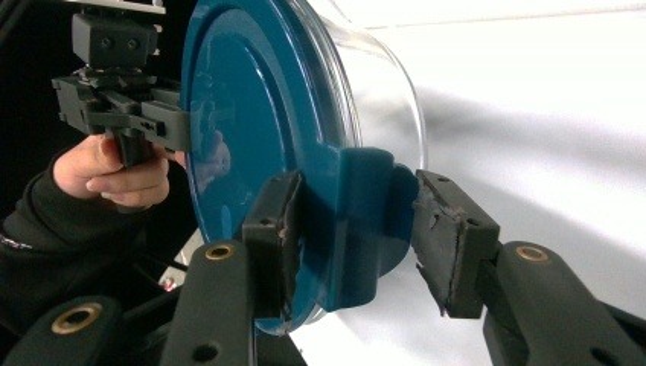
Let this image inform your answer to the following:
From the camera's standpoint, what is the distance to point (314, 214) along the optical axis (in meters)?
0.094

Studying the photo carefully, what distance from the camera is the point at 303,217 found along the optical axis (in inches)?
3.81

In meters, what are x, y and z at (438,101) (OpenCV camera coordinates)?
(0.077, -0.054, 0.222)

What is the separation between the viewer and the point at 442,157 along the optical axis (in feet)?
0.650

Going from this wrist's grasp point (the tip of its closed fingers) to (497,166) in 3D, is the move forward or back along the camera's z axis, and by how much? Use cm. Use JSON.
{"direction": "forward", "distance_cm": 6.0}

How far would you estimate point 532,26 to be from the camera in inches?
7.78

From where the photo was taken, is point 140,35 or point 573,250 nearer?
point 573,250

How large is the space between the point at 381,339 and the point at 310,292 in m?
0.095

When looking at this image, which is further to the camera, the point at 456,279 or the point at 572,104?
the point at 572,104

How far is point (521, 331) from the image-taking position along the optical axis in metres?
0.052

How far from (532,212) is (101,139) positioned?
267 millimetres

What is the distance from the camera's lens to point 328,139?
0.090 metres

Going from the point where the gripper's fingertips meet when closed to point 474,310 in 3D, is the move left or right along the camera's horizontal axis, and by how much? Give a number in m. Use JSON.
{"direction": "right", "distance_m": 0.025}

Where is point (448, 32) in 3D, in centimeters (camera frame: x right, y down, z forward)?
(9.4, -11.1, 24.4)

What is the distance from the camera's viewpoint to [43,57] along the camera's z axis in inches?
34.57

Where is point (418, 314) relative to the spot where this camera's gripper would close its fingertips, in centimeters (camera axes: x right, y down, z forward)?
(3.9, 6.0, 5.3)

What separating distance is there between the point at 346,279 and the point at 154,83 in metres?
0.241

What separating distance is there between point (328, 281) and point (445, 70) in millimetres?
193

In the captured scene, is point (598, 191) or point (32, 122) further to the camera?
point (32, 122)

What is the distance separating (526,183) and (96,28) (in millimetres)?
275

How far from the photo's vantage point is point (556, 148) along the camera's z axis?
0.157m

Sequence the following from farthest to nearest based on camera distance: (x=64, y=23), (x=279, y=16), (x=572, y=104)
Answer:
(x=64, y=23) → (x=572, y=104) → (x=279, y=16)

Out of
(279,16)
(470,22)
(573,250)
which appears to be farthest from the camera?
(470,22)

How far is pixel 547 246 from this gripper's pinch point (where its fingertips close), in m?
0.095

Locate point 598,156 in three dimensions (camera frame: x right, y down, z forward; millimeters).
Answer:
(121, -12, 144)

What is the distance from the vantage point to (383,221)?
3.65 inches

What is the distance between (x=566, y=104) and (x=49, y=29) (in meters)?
1.144
